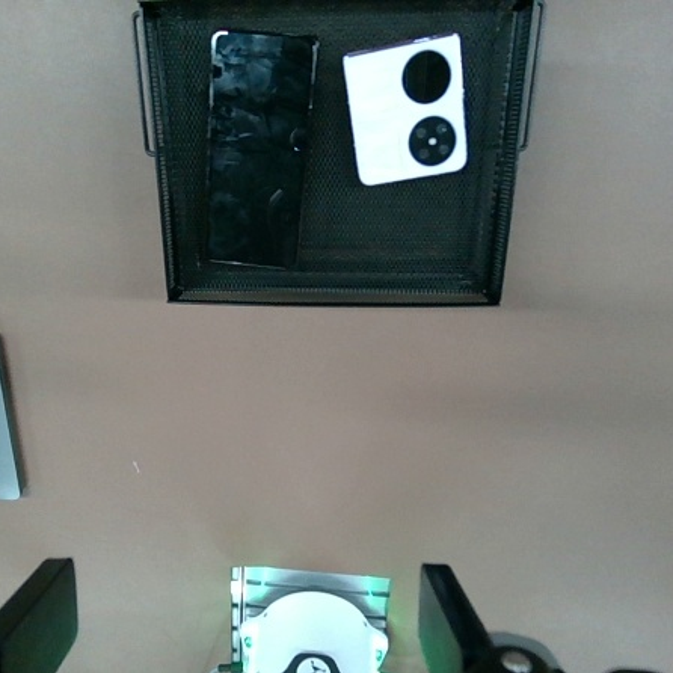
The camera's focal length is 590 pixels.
Relative to the gripper, is the lavender-white phone on the left? True or false?
Answer:
false
how far is the slab away from the gripper tips
Answer:
32.2 centimetres
I'd like to know the vertical offset, gripper frame, from my fingers' line to the lavender-white phone.
Answer:
up: 20.0 centimetres
